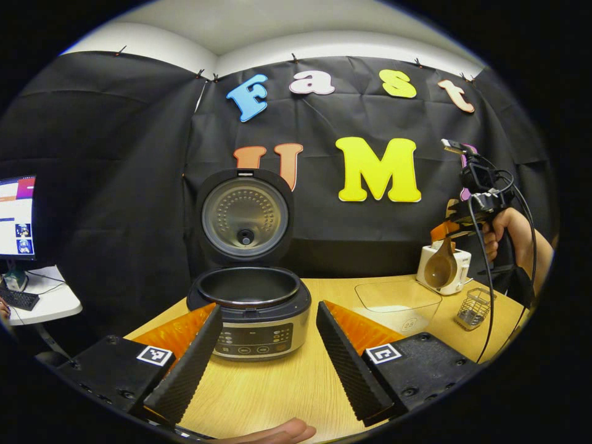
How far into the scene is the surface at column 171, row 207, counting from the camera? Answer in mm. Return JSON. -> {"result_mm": 749}
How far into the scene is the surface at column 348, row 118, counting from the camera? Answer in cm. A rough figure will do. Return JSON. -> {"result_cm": 67}
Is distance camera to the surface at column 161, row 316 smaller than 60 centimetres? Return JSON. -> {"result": true}
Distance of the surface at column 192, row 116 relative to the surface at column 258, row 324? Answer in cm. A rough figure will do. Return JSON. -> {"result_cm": 112}
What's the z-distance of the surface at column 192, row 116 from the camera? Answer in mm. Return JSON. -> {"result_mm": 805}
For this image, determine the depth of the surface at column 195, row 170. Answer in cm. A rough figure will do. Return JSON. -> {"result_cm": 79}
